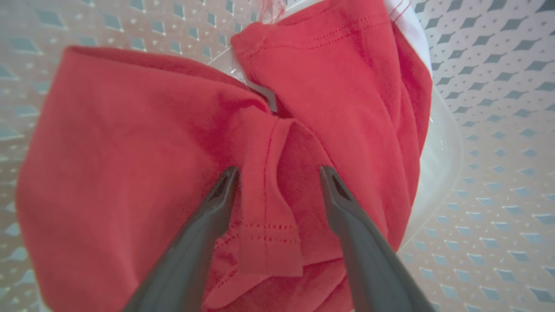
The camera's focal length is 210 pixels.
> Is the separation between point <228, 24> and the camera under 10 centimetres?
No
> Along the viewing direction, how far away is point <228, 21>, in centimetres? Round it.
~13 centimetres
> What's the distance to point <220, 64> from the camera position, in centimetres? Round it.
~14 centimetres
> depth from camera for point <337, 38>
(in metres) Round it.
~0.13 metres
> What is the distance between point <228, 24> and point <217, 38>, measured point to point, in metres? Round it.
~0.01 metres
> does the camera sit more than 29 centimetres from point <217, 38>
No
